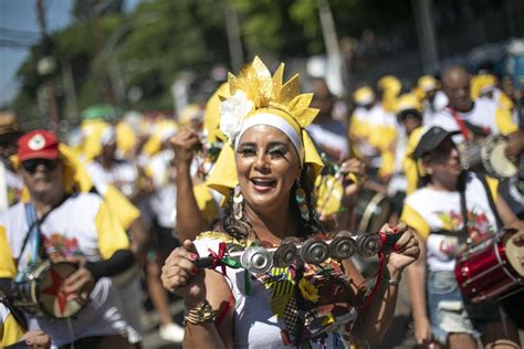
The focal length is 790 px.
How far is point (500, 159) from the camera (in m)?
5.598
